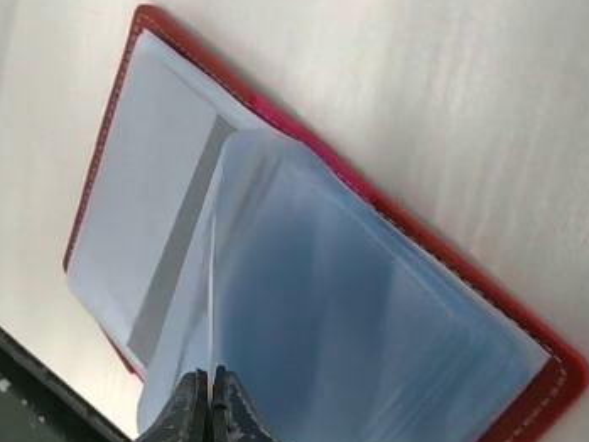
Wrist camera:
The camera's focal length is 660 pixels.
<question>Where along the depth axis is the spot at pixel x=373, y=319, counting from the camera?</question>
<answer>15.0 cm</answer>
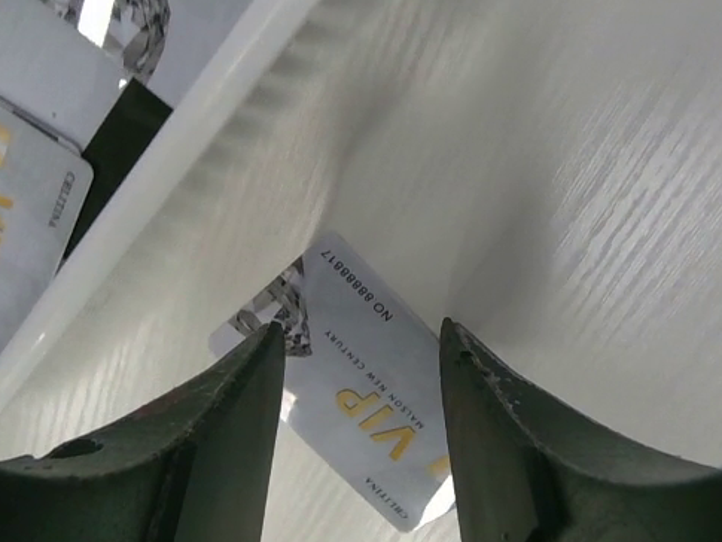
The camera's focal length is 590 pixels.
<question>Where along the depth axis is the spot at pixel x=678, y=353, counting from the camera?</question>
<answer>13.7 cm</answer>
